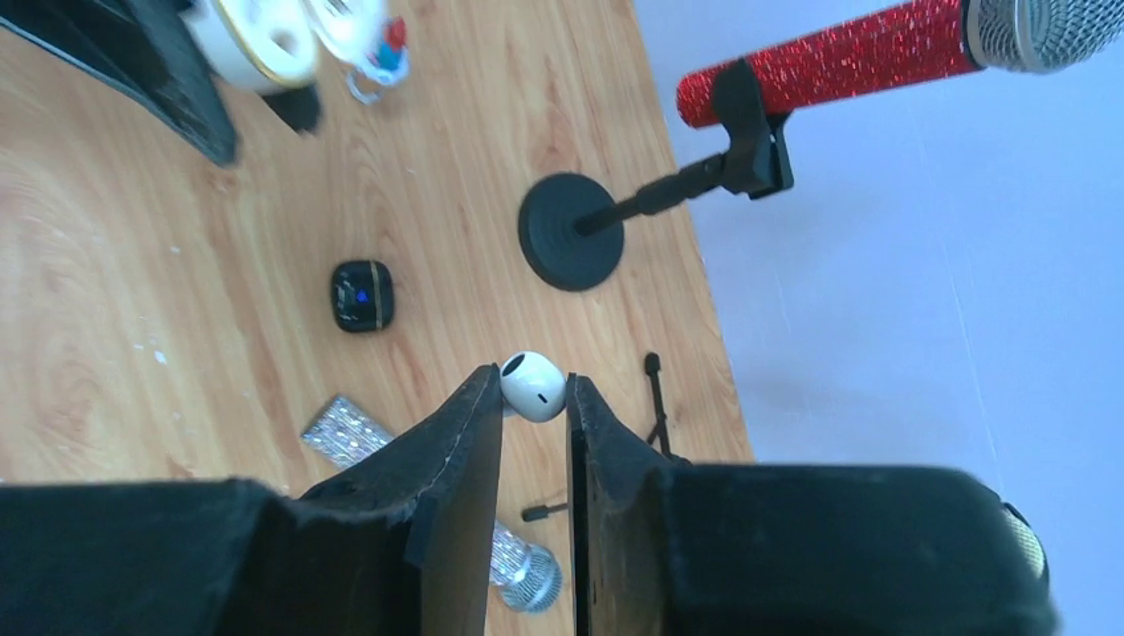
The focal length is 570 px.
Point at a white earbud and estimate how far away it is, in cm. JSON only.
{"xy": [533, 386], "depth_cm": 14.2}
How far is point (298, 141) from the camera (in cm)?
41.5
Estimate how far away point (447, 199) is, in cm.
47.2
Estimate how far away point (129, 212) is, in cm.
35.7
